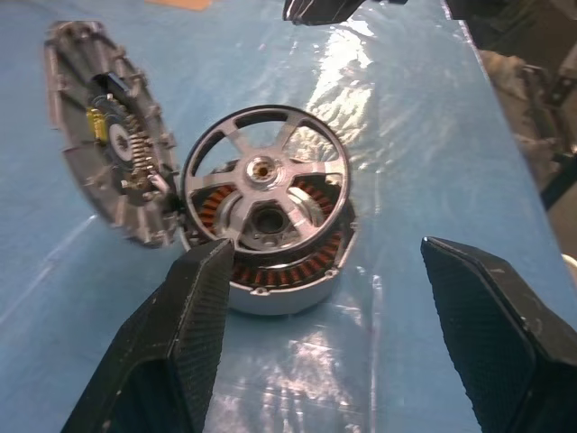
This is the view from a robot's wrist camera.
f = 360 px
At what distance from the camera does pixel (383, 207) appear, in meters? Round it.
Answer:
It's roughly 0.25 meters from the lens.
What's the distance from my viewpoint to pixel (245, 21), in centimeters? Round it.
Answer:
Roughly 46 centimeters from the viewpoint.
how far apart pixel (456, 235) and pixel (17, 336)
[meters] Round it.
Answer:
The distance is about 0.26 meters.
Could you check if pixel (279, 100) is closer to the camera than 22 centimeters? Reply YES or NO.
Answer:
NO
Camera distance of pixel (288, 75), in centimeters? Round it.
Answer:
37 centimeters or so.
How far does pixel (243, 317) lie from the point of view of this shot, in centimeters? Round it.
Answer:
The depth is 19 centimeters.
